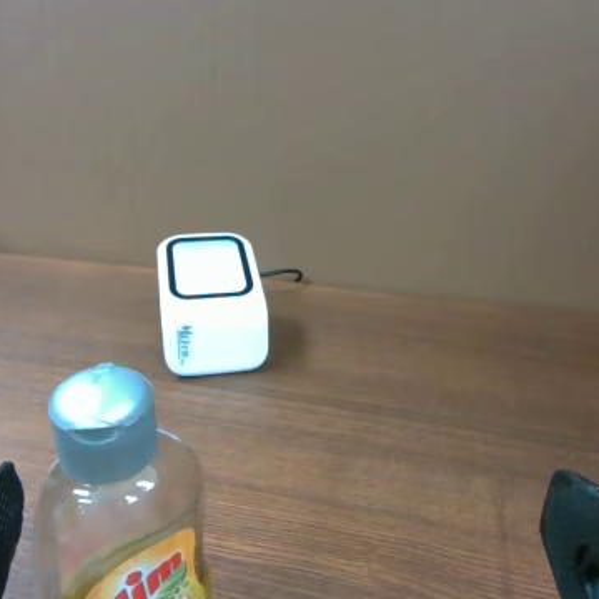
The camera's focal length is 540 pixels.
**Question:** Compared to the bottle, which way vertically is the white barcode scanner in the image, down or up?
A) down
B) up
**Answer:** B

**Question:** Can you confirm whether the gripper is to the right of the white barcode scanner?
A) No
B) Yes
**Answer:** B

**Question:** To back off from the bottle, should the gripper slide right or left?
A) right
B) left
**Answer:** A

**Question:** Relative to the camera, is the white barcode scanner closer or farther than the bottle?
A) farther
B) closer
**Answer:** A

